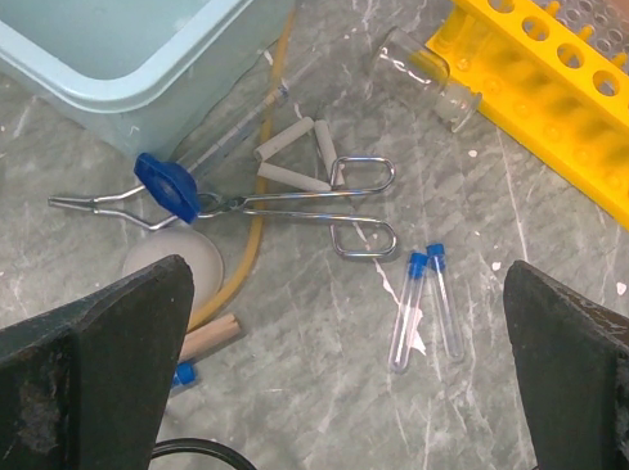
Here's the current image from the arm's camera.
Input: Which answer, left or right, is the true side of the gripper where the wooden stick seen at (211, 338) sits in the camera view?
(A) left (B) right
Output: A
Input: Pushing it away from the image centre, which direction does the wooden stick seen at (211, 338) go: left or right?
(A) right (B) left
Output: B
